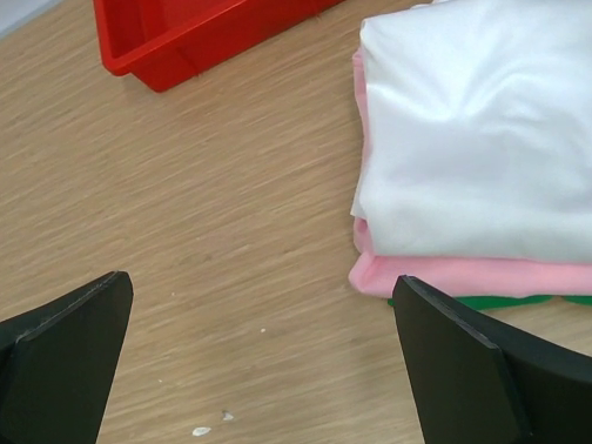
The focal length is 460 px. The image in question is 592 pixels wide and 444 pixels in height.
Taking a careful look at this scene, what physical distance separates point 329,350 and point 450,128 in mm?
202

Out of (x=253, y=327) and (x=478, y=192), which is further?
(x=253, y=327)

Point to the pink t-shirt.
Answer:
[477, 274]

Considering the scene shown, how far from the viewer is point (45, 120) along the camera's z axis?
576 mm

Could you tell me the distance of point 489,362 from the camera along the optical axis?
8.8 cm

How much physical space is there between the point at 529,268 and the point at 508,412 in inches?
8.86

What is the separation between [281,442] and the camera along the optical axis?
0.378 metres

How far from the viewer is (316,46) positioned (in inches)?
18.98

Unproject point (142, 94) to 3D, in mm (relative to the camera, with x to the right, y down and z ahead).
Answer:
(-182, -151, 536)

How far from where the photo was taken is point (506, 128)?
0.963 ft

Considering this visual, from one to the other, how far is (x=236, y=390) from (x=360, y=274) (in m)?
0.159

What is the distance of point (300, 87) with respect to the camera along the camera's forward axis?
0.473 meters

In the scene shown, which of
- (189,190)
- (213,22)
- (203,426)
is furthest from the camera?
(189,190)

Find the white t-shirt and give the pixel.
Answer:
(502, 100)

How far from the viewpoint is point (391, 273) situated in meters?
0.330

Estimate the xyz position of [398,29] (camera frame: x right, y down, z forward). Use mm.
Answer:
(73, -136, 332)

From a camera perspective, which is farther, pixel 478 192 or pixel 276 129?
pixel 276 129

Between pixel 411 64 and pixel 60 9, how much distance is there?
547 millimetres

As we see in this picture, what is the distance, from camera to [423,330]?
0.123m
